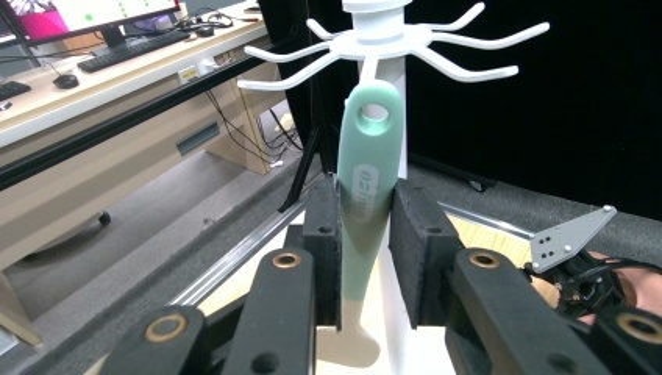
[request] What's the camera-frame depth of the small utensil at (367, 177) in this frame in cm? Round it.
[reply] ~10 cm
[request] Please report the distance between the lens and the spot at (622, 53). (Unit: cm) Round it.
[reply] ~89 cm
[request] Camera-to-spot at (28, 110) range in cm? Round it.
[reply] ~103 cm
